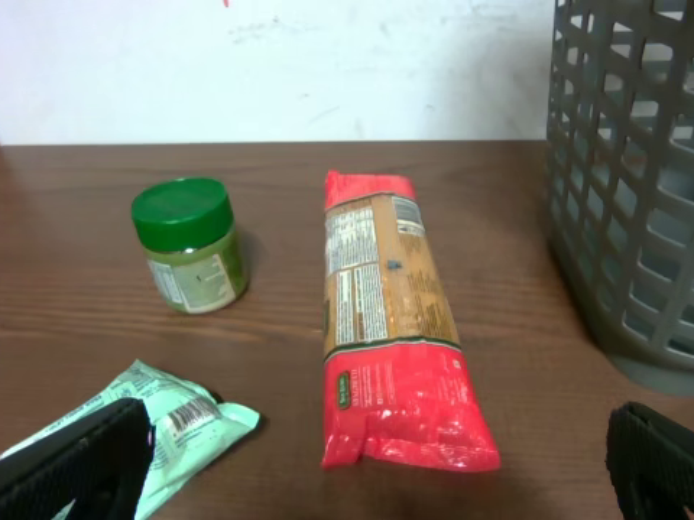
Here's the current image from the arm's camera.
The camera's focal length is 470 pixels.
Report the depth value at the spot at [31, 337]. 355 mm.
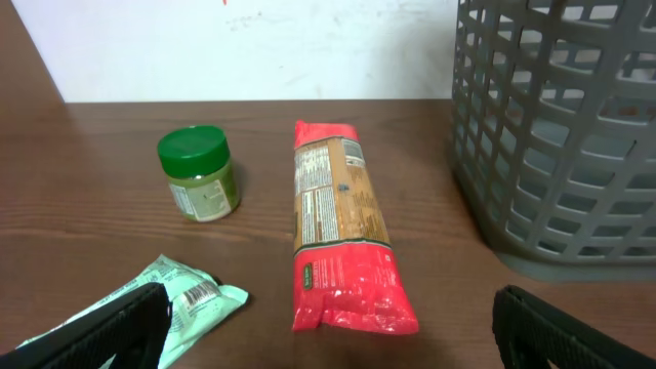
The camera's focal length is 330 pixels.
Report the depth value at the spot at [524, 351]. 81 mm.
